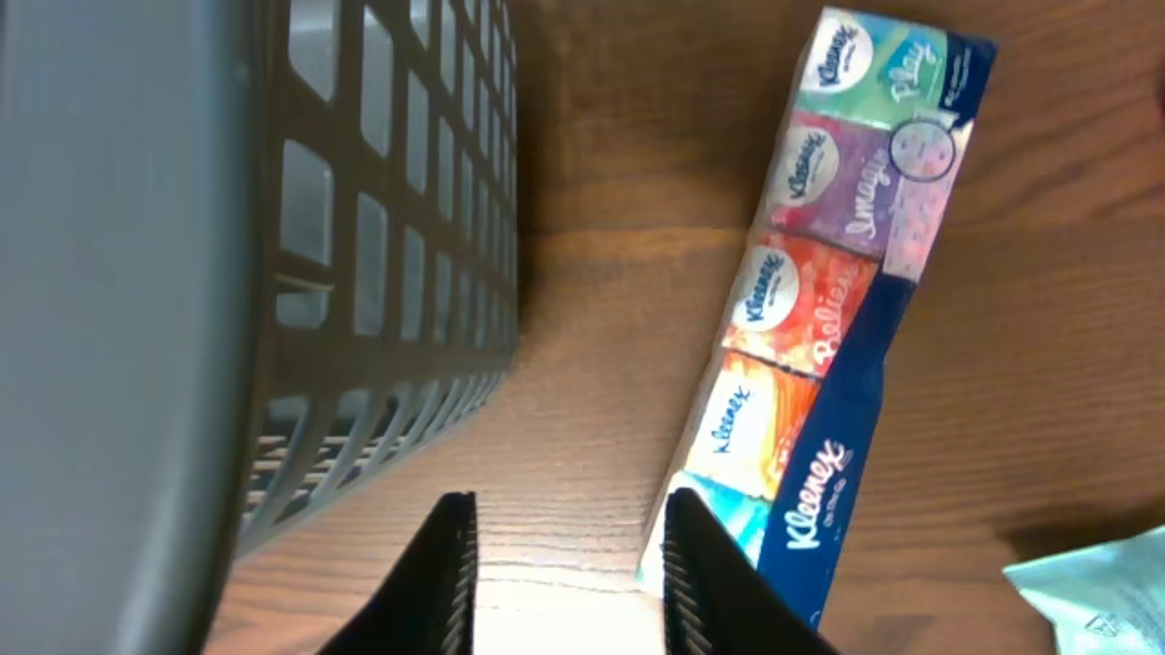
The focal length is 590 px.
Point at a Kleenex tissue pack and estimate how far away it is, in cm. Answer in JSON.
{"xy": [887, 93], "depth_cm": 24.8}
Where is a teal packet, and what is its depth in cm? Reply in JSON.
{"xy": [1094, 588], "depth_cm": 23.9}
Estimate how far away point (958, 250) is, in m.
0.29
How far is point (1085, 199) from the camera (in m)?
0.28
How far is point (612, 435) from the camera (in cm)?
30.7
